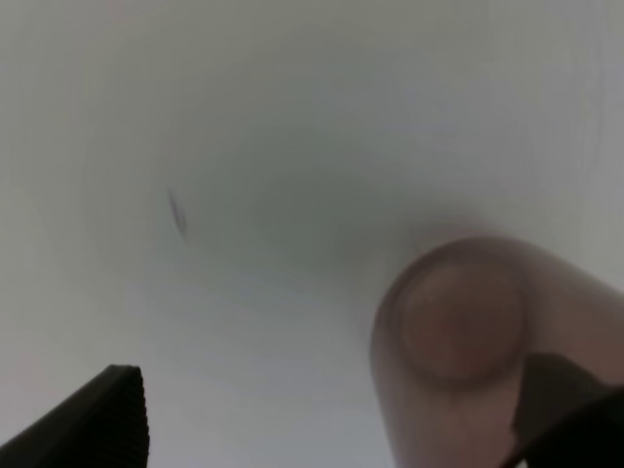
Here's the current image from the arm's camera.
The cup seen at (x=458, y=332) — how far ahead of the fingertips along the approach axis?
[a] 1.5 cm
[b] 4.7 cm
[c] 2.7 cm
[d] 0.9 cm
b
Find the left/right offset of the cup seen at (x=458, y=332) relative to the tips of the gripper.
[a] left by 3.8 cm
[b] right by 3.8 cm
b
